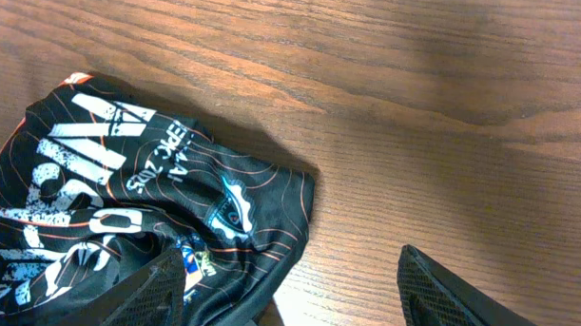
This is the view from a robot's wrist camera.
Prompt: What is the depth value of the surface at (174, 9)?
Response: 0.263 meters

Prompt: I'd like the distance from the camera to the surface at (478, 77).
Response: 0.245 meters

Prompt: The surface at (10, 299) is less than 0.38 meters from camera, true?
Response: yes

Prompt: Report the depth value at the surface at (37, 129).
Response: 0.209 meters

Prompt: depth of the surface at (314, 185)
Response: 0.230 meters

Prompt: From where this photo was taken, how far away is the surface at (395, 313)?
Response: 0.228 meters

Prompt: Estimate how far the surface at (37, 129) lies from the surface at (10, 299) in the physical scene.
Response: 0.112 meters

